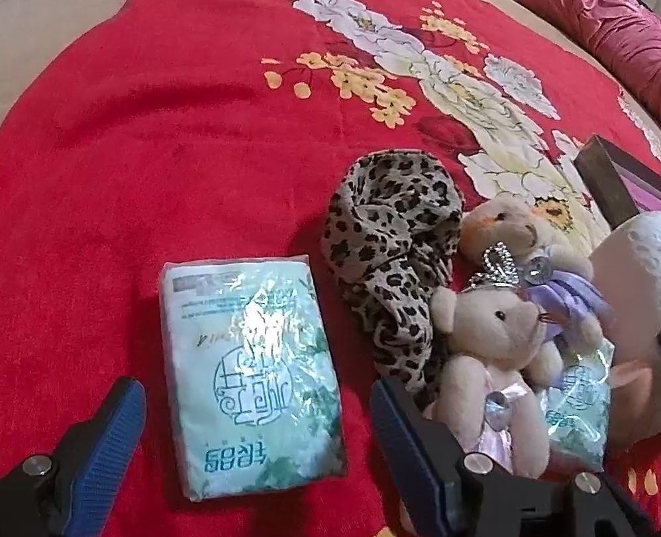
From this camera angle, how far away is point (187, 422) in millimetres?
104

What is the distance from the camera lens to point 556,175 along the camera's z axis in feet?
1.001

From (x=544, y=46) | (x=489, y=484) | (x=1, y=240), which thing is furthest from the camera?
(x=544, y=46)

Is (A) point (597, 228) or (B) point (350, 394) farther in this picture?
(A) point (597, 228)

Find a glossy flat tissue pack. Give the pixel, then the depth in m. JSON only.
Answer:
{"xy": [253, 377], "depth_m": 0.116}

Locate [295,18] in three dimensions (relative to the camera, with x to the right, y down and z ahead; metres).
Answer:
(-0.024, -0.241, 0.338)

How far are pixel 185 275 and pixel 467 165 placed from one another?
0.214 meters

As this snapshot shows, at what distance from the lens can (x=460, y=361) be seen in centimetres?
14.3

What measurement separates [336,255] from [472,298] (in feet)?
0.189

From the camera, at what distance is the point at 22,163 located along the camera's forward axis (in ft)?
0.520

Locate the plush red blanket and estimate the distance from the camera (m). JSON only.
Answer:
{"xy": [133, 144], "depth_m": 0.189}

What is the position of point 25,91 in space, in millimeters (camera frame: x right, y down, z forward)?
(-185, -115, 183)

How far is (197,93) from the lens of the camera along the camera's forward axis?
0.720 feet

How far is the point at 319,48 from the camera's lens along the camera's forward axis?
30.5 cm

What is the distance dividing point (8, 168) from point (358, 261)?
178mm

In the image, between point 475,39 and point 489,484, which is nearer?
point 489,484

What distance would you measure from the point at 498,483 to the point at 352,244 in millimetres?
106

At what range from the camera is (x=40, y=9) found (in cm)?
27.3

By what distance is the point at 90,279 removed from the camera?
0.141 m
